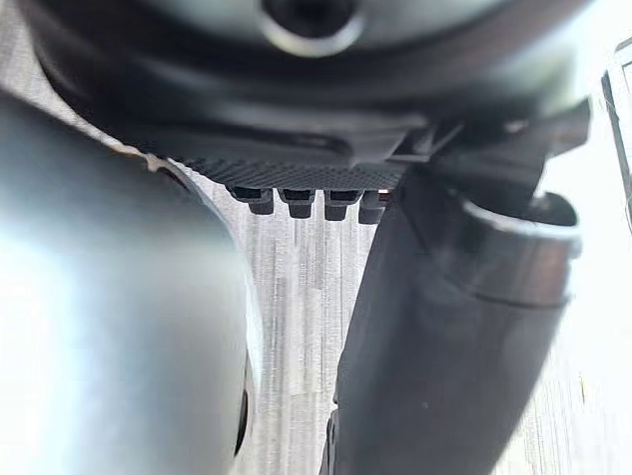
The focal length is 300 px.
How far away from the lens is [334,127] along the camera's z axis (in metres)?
0.049

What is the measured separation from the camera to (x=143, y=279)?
0.249ft

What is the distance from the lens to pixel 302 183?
0.272ft

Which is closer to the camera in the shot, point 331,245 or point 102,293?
point 102,293

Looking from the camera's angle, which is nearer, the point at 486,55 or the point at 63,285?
the point at 486,55

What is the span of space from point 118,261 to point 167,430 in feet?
0.139

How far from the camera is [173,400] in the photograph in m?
0.053

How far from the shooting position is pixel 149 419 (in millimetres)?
68

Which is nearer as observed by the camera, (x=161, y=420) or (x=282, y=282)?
(x=161, y=420)

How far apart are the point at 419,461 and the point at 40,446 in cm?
7.2

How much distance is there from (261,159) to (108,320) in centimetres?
4.9

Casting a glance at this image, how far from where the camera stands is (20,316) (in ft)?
0.185

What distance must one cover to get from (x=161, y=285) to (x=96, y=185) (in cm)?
2.9

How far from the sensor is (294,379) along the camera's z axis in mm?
632

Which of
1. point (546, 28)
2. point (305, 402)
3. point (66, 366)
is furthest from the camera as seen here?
point (305, 402)

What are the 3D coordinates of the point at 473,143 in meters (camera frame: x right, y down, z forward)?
(0.026, -0.015, 0.048)

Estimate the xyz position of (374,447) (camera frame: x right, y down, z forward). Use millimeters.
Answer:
(13, 47, 64)

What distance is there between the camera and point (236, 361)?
7.5 cm

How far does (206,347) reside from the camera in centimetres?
6.3

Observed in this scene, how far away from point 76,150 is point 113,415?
0.063 metres

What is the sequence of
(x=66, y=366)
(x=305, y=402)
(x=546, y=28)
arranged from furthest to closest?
1. (x=305, y=402)
2. (x=66, y=366)
3. (x=546, y=28)

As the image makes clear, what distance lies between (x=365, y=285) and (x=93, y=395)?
61mm

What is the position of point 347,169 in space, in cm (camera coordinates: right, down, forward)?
(0.7, -1.4, 6.2)
